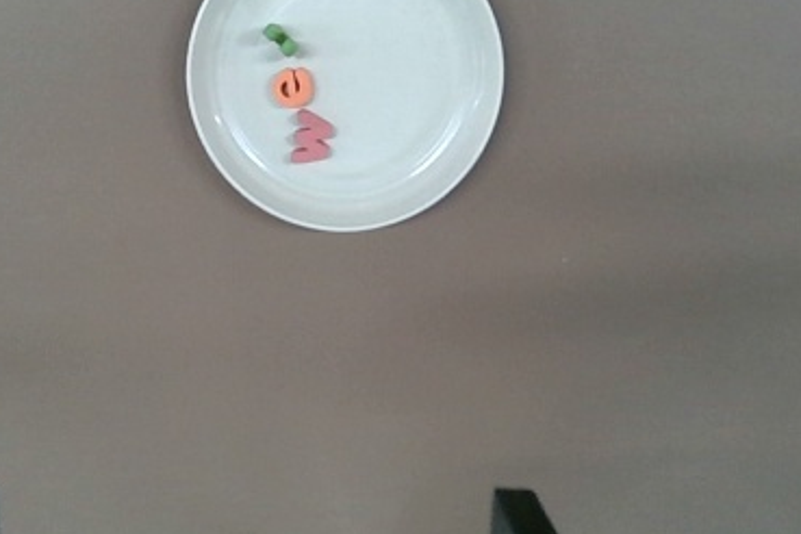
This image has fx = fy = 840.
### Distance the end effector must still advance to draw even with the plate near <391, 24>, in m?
Around 0.387 meters

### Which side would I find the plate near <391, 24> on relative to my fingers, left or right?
Right

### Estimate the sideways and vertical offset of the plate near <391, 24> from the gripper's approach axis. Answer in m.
0.068 meters right, 0.128 meters up

